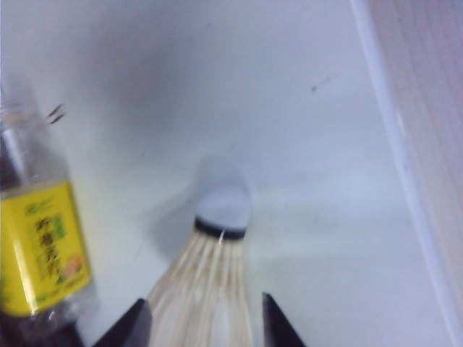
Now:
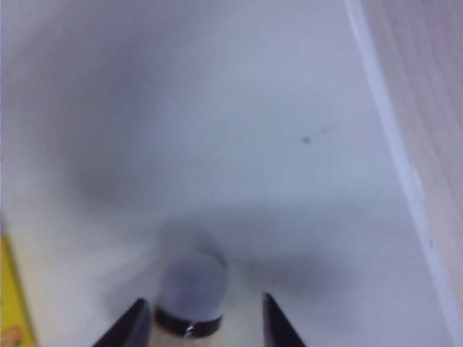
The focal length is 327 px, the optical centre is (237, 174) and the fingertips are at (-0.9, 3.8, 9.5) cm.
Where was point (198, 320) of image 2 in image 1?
[229, 228]
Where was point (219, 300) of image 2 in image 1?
[244, 217]
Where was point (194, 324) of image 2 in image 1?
[224, 231]
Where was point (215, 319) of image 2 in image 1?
[240, 230]
